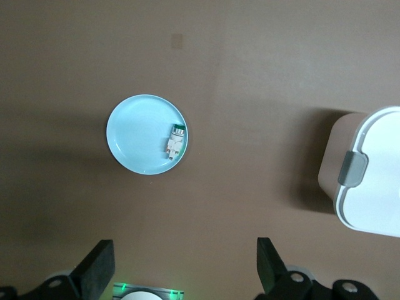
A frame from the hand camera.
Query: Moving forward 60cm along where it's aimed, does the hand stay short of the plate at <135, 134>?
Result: no
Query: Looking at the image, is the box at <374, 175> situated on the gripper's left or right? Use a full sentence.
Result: From the hand's current position, the box at <374, 175> is to the right.
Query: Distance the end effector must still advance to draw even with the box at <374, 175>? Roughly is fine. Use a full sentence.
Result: The remaining forward travel before the fingers are even with the box at <374, 175> is 27cm.
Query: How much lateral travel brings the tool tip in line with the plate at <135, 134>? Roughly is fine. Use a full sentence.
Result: Centering the tool tip on the plate at <135, 134> calls for a sideways translation of 15cm to the left.
